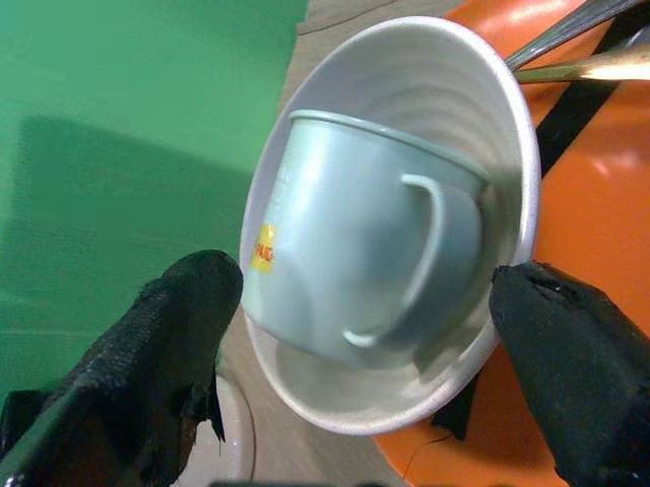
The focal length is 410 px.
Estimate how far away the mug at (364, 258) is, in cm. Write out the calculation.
True span ≈ 7.4 cm
Edges: (336, 359), (400, 132)
Span in pixels = √((400 − 336)² + (359 − 132)²) = 236 px
Depth = focal length × true span ÷ span in pixels = 410 × 7.4 ÷ 236 = 12.9 cm
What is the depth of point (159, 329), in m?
0.066
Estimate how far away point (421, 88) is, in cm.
15.7
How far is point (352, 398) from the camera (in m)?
0.155
